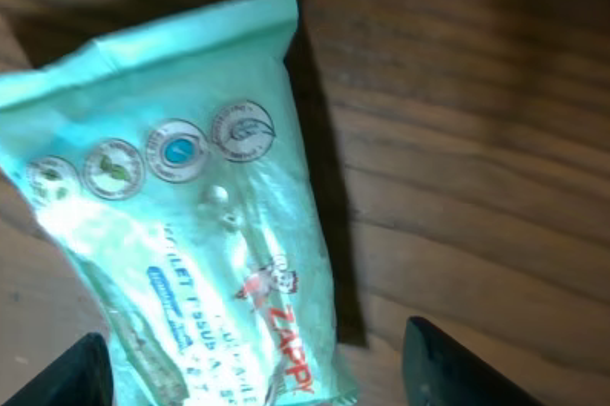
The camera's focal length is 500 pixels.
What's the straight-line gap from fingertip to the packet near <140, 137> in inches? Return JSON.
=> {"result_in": 2.1}
